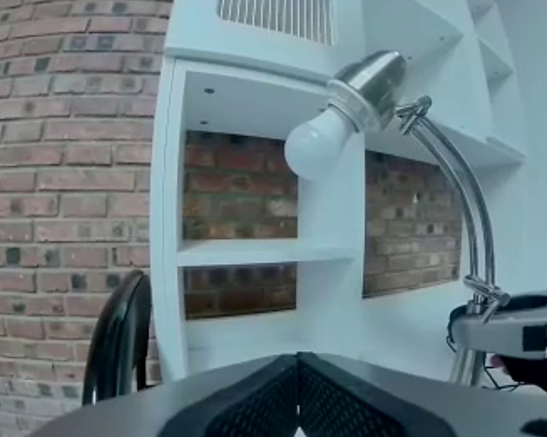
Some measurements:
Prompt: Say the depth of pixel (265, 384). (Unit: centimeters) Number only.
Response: 8.1

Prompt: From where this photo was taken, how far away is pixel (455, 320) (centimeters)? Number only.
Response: 17.1

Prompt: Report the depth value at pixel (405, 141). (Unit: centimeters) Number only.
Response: 56.5

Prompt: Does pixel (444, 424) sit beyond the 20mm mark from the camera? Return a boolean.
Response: true

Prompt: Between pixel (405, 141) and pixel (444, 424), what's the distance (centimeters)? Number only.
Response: 63.9

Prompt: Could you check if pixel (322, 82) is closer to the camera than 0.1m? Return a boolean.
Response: false

